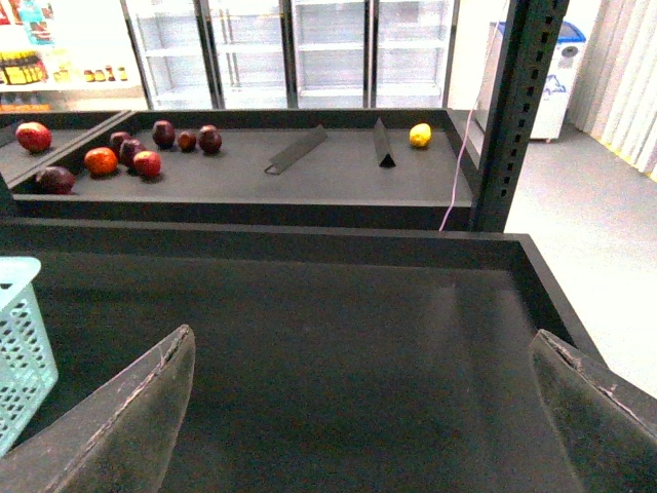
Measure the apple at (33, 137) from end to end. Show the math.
Actual size ≈ 9.9 cm
Edges: (33, 122), (33, 152)
Size in pixels = 152 - 122 = 30 px
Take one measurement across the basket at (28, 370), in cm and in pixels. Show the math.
Actual size ≈ 20.9 cm
Edges: (28, 258), (28, 421)
Size in pixels = 421 - 258 = 163 px
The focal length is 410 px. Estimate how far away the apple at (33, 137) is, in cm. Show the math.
Depth = focal length × actual size / size in pixels = 410 × 9.9 / 30 = 135.3 cm
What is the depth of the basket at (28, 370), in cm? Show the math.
Depth = focal length × actual size / size in pixels = 410 × 20.9 / 163 = 52.6 cm
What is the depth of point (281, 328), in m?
0.672
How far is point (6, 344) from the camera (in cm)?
47.0
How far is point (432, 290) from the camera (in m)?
0.746
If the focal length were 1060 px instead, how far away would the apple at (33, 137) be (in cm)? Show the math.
Depth = focal length × actual size / size in pixels = 1060 × 9.9 / 30 = 349.8 cm
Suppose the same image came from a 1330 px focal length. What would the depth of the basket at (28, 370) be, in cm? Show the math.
Depth = focal length × actual size / size in pixels = 1330 × 20.9 / 163 = 170.5 cm
